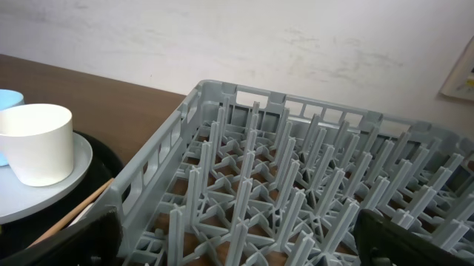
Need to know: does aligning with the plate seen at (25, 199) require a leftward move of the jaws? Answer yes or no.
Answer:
yes
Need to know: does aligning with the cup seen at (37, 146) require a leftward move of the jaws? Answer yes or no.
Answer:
yes
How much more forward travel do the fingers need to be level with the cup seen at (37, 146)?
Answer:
152 millimeters
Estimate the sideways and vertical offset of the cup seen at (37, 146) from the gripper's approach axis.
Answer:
left 212 millimeters / down 48 millimeters
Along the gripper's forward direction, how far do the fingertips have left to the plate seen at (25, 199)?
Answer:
147 millimeters
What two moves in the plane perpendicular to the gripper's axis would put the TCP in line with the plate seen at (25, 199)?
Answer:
left 246 millimeters / down 117 millimeters
